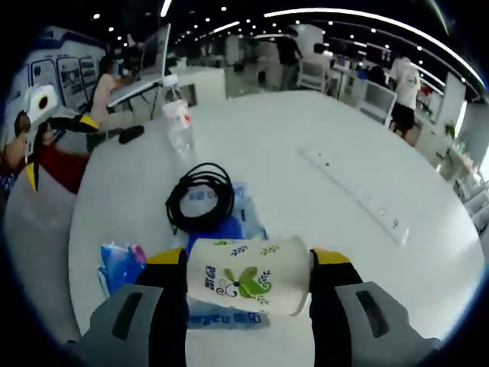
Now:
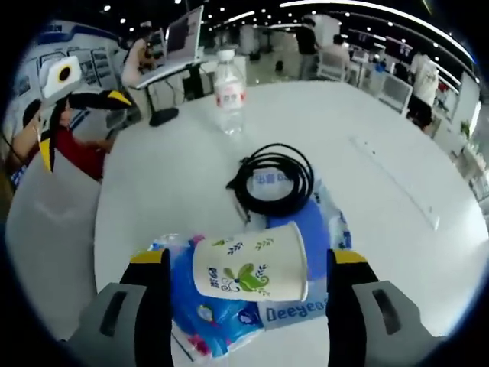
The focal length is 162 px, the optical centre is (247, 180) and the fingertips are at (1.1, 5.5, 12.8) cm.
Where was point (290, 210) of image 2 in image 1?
[213, 227]
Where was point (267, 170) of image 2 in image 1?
[200, 188]
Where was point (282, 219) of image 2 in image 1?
[204, 235]
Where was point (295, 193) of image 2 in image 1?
[217, 211]
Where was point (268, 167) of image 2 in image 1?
[201, 184]
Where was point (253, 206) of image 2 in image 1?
[178, 222]
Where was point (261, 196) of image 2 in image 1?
[188, 213]
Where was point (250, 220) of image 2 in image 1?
[175, 234]
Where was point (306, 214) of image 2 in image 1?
[227, 231]
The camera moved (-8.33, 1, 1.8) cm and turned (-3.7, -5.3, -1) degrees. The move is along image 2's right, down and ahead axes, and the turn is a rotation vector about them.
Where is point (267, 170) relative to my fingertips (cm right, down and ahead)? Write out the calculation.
Match in image 1: (200, 188)
Lens distortion: small
With the camera's turn undone = (200, 188) rotated by (3.7, 5.3, 1) degrees = (216, 177)
Disparity in x = 216 - 267 = -51 px
Pixels from centre = 216 - 247 = -31 px
Depth = (focal length * move right - pixels from centre * move ahead) / disparity = (162 * (-8.33) - (-31) * 1.8) / (-51) = (-1349.46 - (-55.8)) / (-51) = -1293.66 / (-51) = 25.4 cm
Right of the camera = (x - centre x) * depth / focal length = (267 - 247) * 25.4 / 162 = 3.1 cm
Down from the camera = (y - centre y) * depth / focal length = (170 - 180) * 25.4 / 162 = -1.6 cm
Offset = (right, down, depth) - fingertips = (3.1, -1.6, 25.4) - (1.1, 5.5, 12.8) = (2.0, -7.1, 12.6) cm
Between the fingers? no
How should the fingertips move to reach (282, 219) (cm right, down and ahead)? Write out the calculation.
Match in image 1: (204, 235)
Lens distortion: too large to triangulate
Depth by eye ~ 18.7 cm
Right of the camera ~ 4.1 cm
Down from the camera ~ 4.7 cm
Offset = (right, down, depth) - fingertips = (4.1, 4.7, 18.7) - (1.1, 5.5, 12.8) = (3.0, -0.8, 5.9) cm
Between the fingers? no
